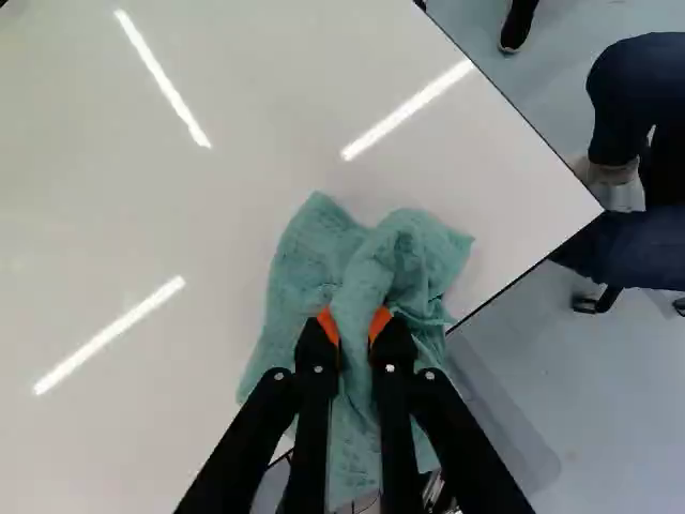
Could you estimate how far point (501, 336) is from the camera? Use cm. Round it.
about 94 centimeters
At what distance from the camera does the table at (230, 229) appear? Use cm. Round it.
about 23 centimeters
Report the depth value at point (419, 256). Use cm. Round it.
about 16 centimeters
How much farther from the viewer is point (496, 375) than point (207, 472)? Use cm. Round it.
about 85 centimeters
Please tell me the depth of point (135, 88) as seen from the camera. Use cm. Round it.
about 25 centimeters
